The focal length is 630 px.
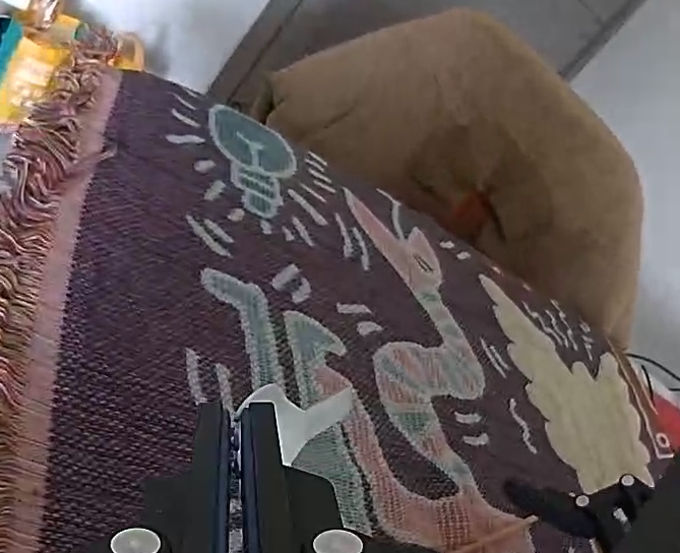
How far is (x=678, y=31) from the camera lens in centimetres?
145.1

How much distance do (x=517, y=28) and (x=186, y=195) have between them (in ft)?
5.211

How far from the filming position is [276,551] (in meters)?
0.076

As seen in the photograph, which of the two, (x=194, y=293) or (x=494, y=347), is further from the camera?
(x=494, y=347)

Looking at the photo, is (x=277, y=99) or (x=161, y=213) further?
(x=277, y=99)

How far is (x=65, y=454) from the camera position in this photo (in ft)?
0.705

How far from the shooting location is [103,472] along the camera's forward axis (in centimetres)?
22.1

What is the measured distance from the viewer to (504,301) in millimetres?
568

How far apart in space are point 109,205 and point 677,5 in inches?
69.14

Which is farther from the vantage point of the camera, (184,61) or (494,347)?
(184,61)

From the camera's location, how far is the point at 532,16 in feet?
5.394

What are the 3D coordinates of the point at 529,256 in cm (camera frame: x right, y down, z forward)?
(24.8, -2.4, 79.3)

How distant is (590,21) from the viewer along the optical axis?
1.657m

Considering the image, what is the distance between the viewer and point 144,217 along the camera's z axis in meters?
0.324

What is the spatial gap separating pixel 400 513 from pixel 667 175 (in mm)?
1351

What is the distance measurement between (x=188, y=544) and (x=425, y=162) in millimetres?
713

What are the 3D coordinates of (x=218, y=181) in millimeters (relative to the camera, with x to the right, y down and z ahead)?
(-78, -61, 394)

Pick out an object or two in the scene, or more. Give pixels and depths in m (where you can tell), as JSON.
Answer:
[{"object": "white utensil", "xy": [303, 417]}, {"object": "patterned cloth", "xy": [125, 264], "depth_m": 0.294}]
